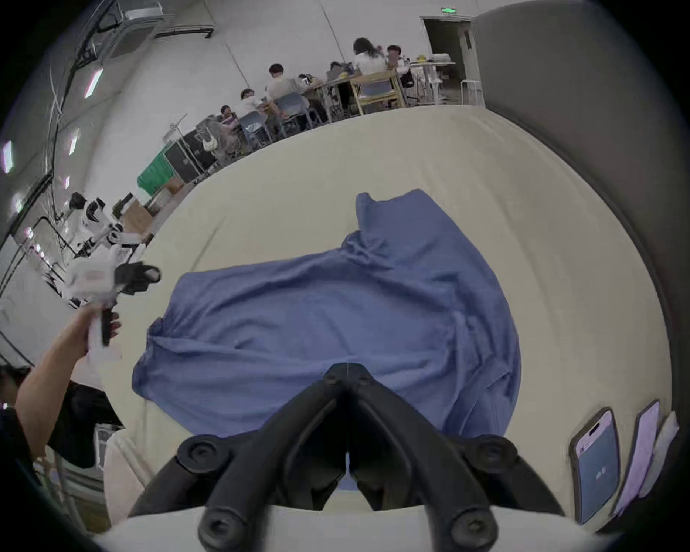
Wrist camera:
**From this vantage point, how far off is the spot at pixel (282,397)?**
21.8 centimetres

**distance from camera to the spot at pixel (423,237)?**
28.0 centimetres

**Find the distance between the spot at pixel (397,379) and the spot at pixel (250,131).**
392.2 centimetres

